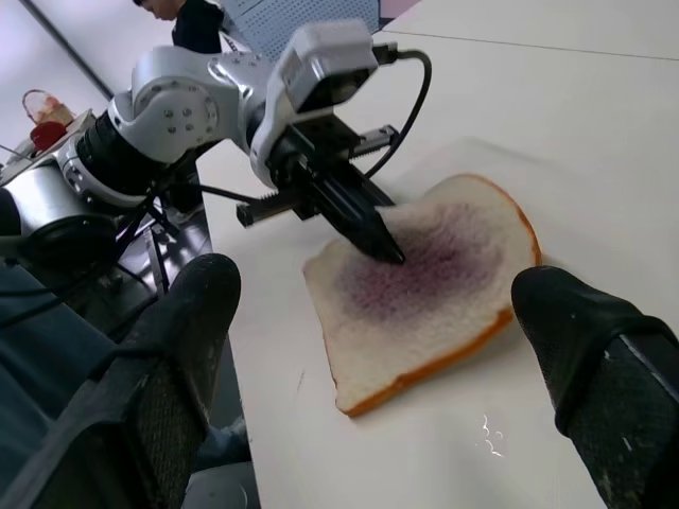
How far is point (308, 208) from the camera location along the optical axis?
11.29 inches

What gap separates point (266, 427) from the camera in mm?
261

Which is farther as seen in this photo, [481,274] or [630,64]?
[630,64]

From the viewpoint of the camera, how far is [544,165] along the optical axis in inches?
11.59

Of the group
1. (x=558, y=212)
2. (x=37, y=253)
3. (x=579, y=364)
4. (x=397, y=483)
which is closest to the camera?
(x=579, y=364)

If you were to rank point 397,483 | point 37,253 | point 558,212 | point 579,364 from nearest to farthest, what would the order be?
point 579,364
point 397,483
point 558,212
point 37,253

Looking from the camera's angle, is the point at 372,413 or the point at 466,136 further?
the point at 466,136

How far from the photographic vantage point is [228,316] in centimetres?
9.5

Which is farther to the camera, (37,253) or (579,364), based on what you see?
(37,253)

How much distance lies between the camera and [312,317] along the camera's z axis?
0.303 meters

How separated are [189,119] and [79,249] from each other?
136 mm

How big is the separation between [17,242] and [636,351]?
1.226 ft

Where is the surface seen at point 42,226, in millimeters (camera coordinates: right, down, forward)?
(-216, -21, 304)

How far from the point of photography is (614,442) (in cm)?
6.6

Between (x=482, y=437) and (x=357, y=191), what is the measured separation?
14.9 centimetres

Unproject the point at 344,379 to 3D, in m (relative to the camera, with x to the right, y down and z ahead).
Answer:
(0.006, 0.075, 0.250)

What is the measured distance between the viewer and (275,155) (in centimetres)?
26.7

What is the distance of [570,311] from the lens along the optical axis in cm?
7.8

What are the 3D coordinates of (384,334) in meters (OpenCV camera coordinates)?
(0.030, 0.048, 0.251)

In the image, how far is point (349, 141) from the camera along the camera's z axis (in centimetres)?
26.5

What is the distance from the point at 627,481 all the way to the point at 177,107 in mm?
302

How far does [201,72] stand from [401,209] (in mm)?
168

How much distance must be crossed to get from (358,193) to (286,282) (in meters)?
0.122
